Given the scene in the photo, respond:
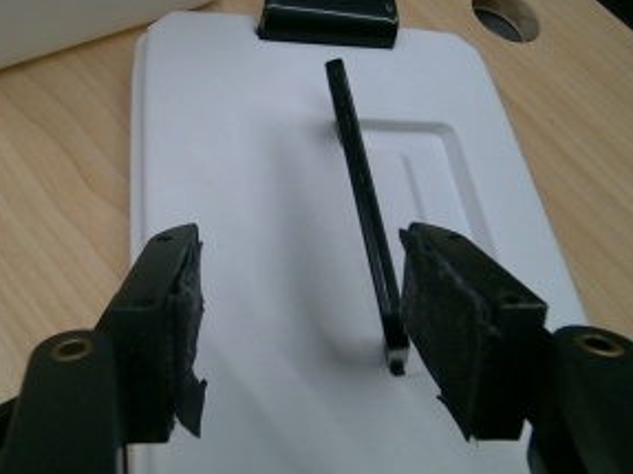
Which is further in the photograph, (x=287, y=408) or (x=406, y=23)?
(x=406, y=23)

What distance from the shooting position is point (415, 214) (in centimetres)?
20.9

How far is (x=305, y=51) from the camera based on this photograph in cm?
22.5

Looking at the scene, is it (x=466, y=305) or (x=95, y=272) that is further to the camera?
(x=95, y=272)

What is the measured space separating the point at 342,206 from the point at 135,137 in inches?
3.51

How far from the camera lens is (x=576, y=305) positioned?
20.9cm

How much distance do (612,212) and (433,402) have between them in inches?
6.89

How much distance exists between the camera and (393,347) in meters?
0.158

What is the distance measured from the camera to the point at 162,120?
7.35 inches

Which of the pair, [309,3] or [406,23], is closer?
[309,3]

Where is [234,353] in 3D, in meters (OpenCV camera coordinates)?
(-0.027, 0.039, 0.157)

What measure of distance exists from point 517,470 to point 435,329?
0.112 m

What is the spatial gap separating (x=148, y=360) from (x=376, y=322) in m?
0.118

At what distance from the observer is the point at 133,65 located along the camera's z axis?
225 millimetres

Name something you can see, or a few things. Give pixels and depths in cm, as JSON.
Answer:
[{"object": "handle bar", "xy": [362, 195], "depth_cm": 16.5}]

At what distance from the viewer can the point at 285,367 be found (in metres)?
0.161

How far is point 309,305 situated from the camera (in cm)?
17.2

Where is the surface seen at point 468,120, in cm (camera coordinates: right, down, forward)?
(7.2, -5.6, 23.7)
